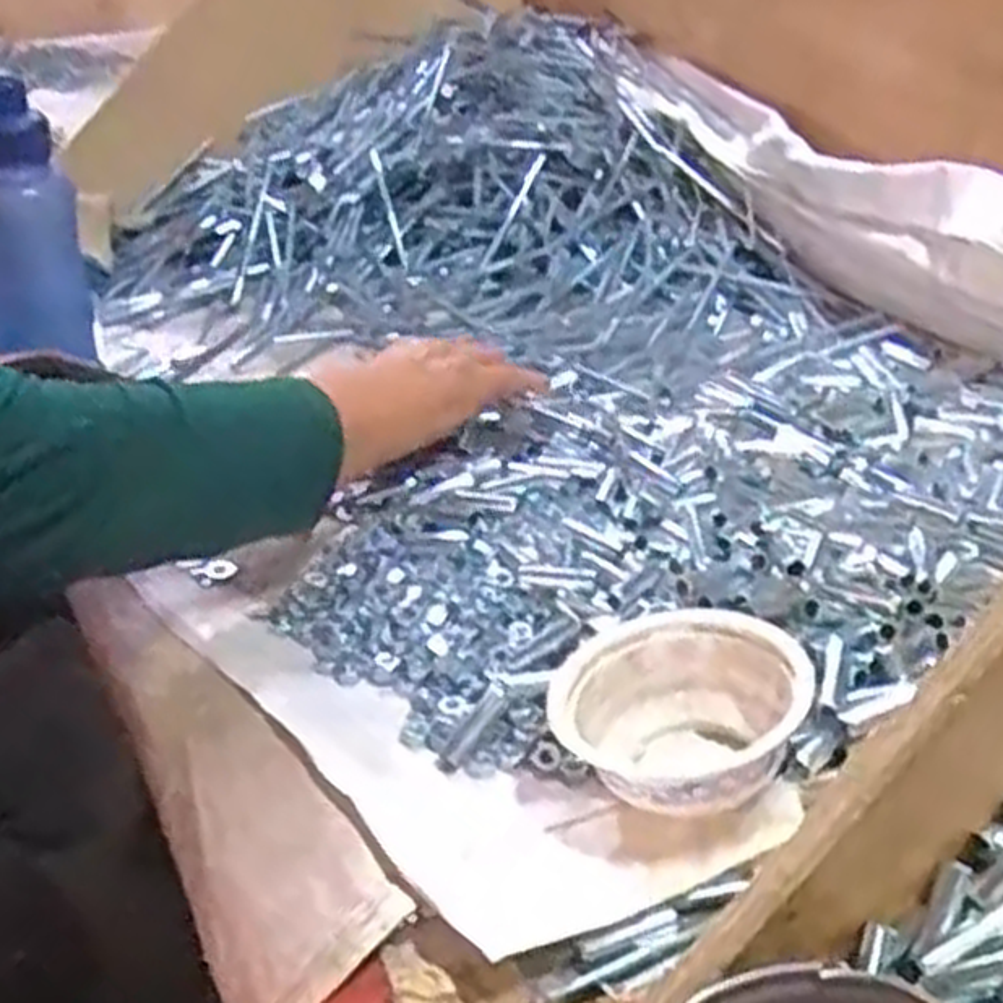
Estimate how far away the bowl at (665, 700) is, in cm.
58.1
